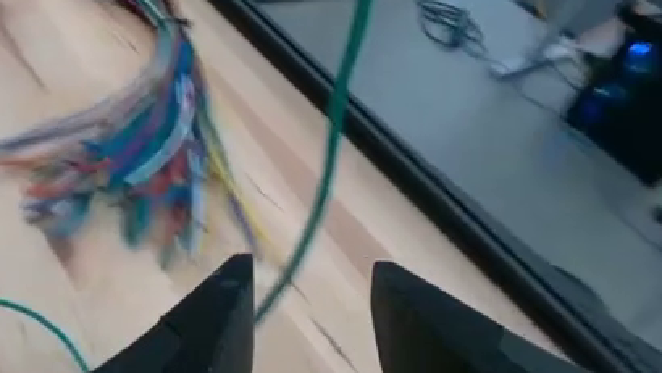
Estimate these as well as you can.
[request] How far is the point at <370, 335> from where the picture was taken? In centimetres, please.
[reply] 29.0 cm
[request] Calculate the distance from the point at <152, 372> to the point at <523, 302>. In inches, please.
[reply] 12.8 in
